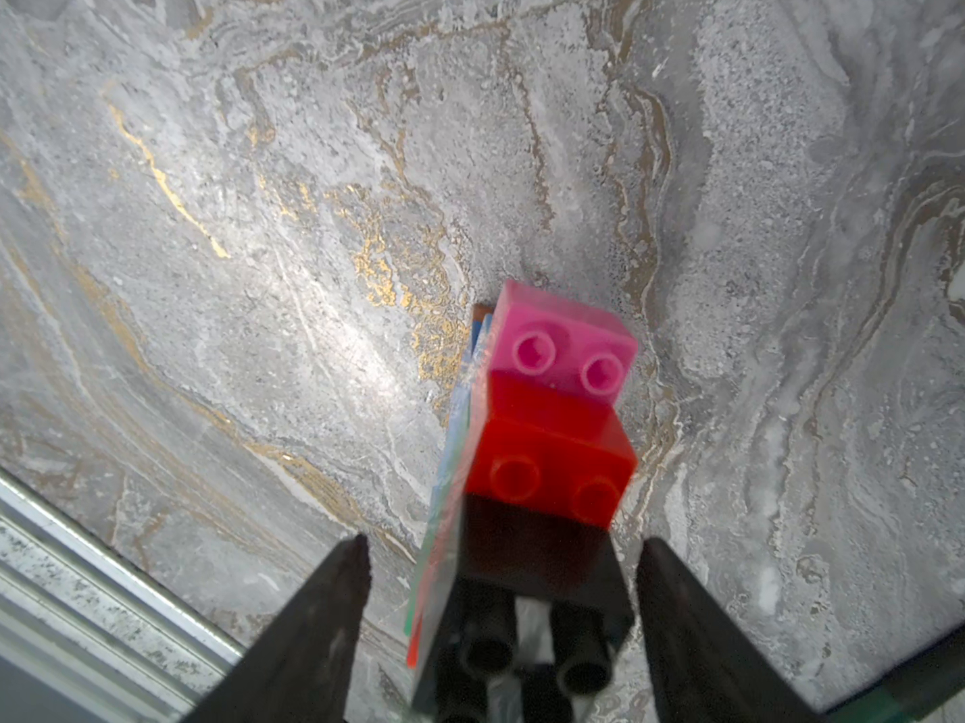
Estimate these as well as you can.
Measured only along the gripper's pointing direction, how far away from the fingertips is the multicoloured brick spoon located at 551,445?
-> 0.015 meters
